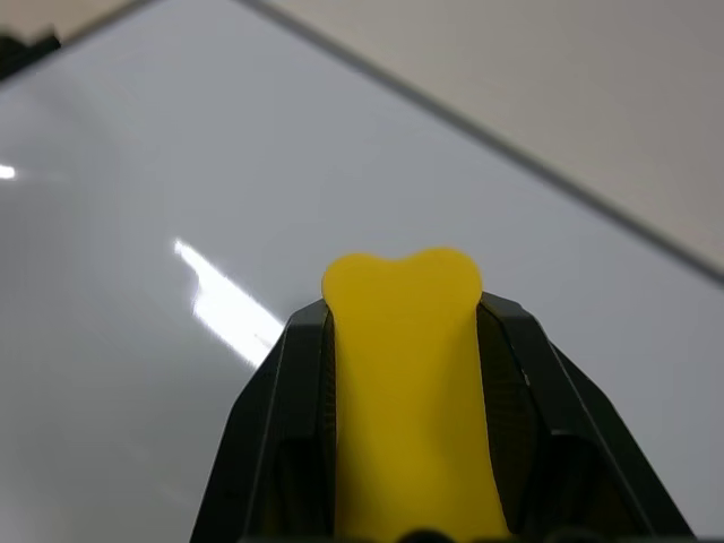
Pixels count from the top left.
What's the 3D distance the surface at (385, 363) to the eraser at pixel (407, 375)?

~0.5 centimetres.

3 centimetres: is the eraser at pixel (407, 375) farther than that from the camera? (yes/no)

Yes.

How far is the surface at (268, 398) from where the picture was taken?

~6.5 centimetres.

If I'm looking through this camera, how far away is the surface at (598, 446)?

~6.0 centimetres.

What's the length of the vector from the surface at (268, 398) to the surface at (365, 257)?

~4.0 centimetres.

